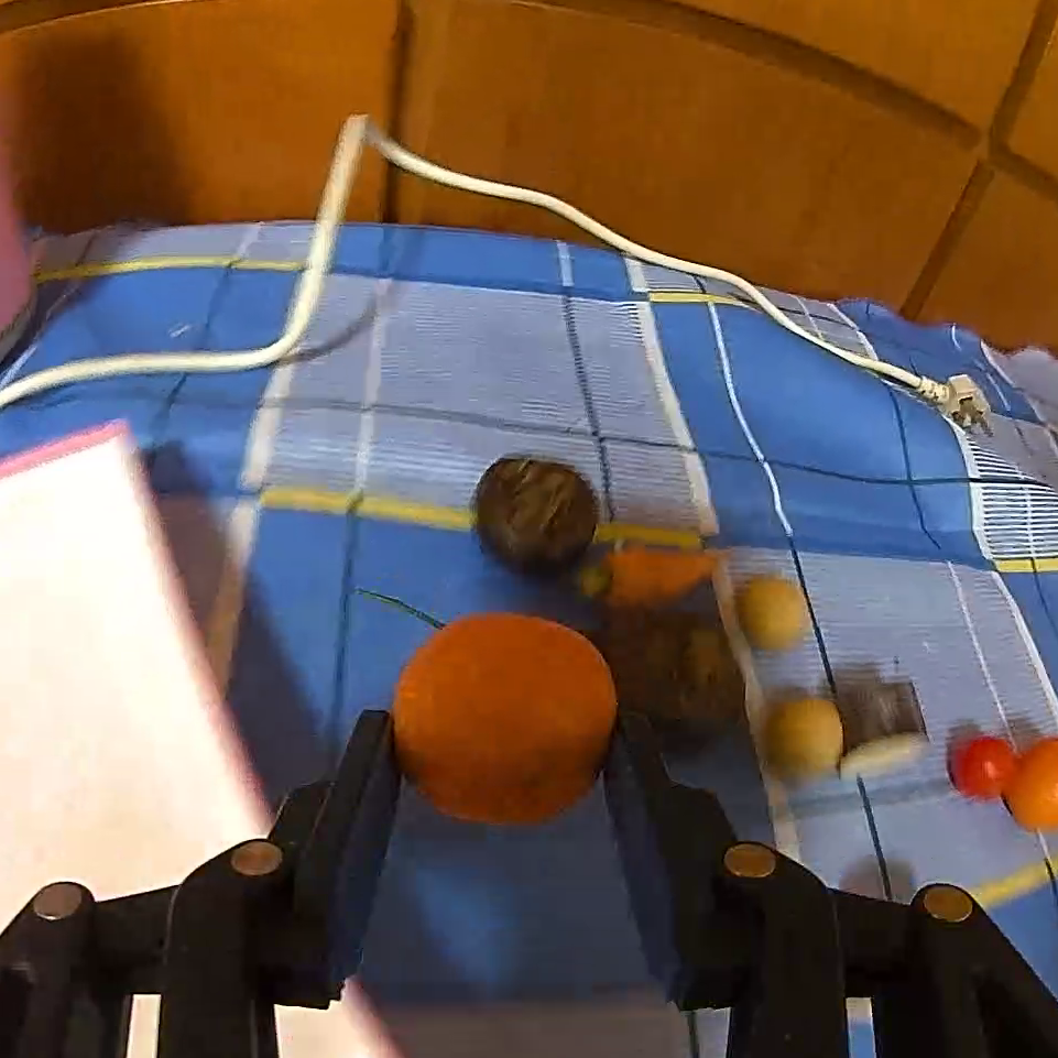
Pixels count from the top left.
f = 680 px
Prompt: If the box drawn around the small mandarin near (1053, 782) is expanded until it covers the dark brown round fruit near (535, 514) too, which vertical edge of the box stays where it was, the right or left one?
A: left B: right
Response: B

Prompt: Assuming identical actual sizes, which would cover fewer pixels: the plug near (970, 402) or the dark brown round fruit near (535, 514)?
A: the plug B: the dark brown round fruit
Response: A

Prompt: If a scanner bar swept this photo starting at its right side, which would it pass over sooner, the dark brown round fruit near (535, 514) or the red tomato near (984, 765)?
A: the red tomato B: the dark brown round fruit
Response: A

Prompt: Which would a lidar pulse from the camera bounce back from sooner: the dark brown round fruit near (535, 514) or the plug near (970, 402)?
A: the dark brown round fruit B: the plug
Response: A

